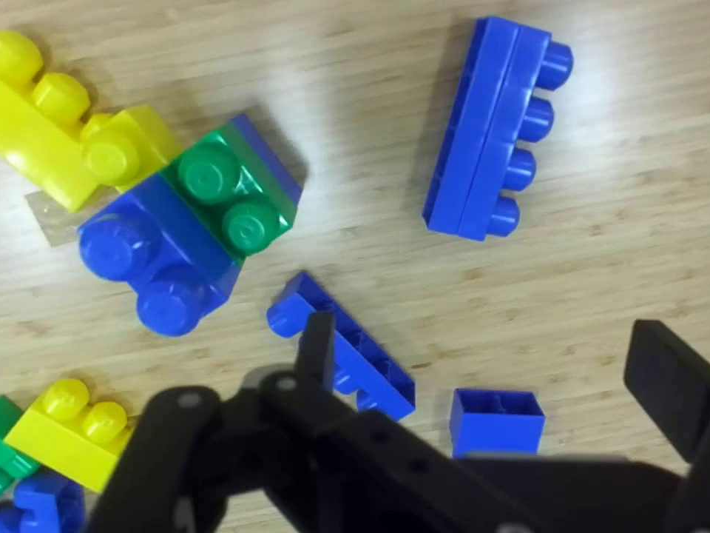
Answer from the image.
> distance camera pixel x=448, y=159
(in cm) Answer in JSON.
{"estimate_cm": 32.4}
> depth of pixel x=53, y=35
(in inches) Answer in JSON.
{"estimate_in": 12.8}
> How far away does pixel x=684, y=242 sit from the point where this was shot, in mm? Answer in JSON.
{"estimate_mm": 379}
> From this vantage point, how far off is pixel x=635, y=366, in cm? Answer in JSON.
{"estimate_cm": 15.3}
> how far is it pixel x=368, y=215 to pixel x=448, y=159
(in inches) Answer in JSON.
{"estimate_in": 2.9}
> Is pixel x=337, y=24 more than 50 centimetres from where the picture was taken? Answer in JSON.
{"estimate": false}
